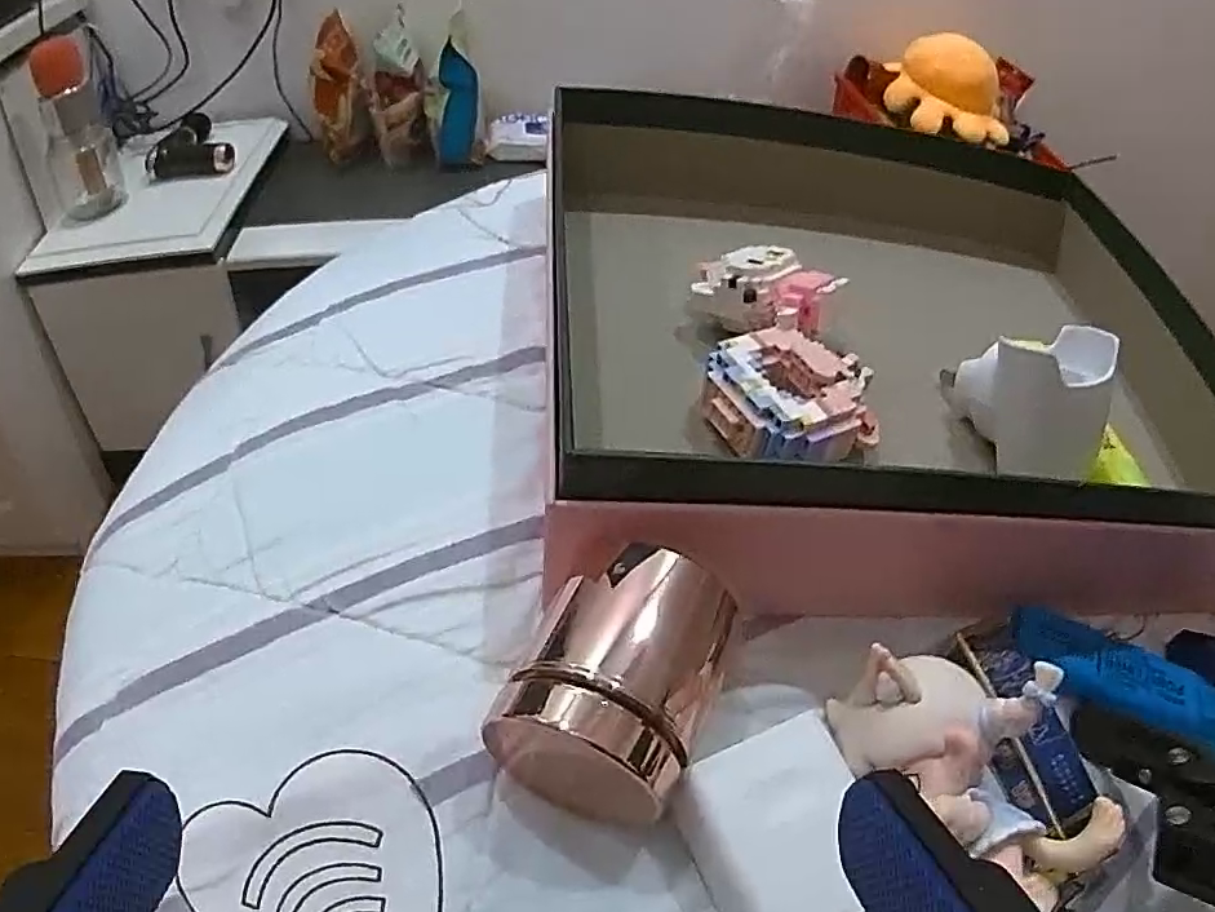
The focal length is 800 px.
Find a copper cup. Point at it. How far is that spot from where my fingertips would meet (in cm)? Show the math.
Where the fingertips would meet: pixel (501, 755), depth ≈ 13.1 cm
Copper cup: pixel (597, 721), depth ≈ 15.8 cm
Forward = object depth − fingertip depth = 15.8 − 13.1 = 2.7 cm
Right of the fingertips ≈ 1.9 cm
Down from the fingertips ≈ 0.0 cm
Distance = √(forward² + right² + down²) = √(2.7² + 1.9² + 0.0²) = 3.3 cm
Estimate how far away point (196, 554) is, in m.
0.229
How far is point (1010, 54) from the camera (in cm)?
89.0
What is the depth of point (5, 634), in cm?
104.8
